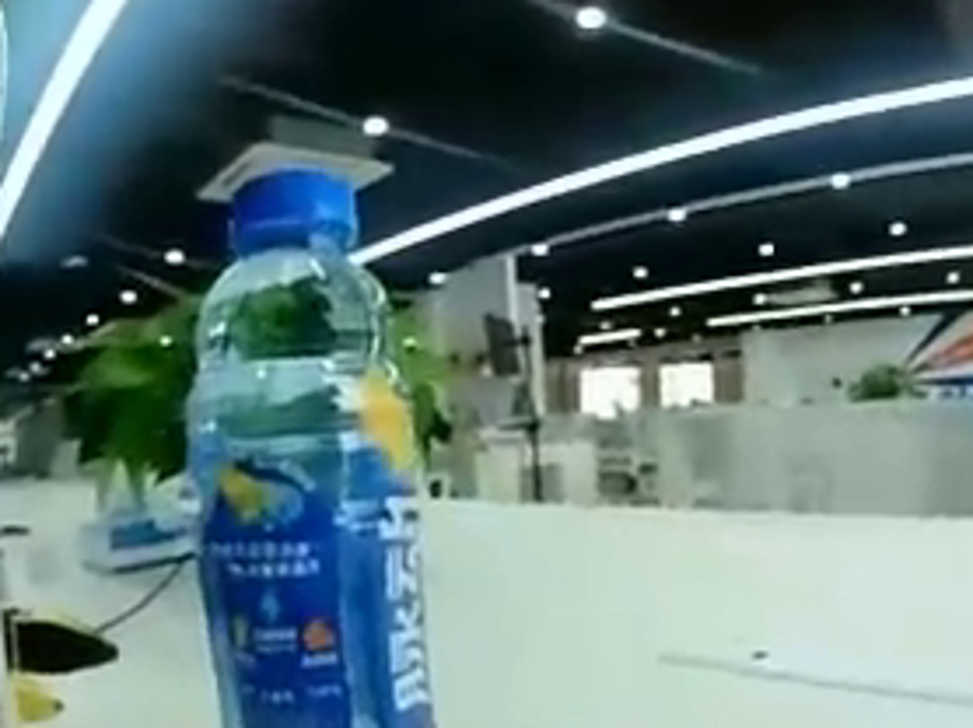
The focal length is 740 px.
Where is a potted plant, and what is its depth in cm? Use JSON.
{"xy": [131, 404], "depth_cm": 60.0}
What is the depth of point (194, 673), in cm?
42.9
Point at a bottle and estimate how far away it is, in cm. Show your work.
Location: (316, 526)
Edge pixels: (198, 494), (418, 479)
Size in pixels = √((418 − 198)² + (494 − 479)²) = 221 px
Physical size ≈ 6.4 cm
Depth = focal length × physical size / size in pixels = 740 × 6.4 / 221 = 21.4 cm
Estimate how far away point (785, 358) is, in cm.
479.3
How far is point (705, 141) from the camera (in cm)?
364.7
